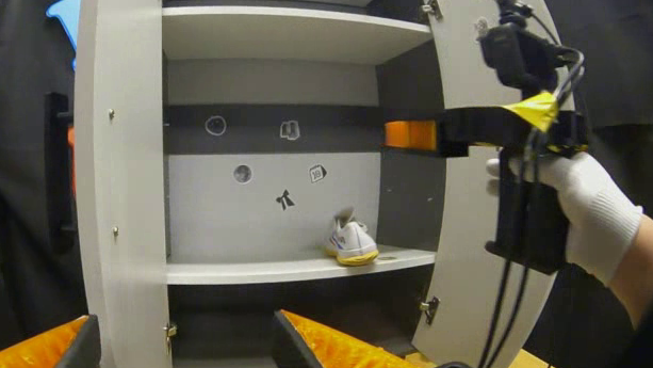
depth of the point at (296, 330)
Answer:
Looks like 13.7 centimetres.
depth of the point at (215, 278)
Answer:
Looks like 45.0 centimetres.
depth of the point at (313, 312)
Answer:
Looks like 71.1 centimetres.
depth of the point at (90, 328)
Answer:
Looks like 11.1 centimetres.
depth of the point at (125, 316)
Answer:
Looks like 22.0 centimetres.
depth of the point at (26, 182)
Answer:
Looks like 64.3 centimetres.
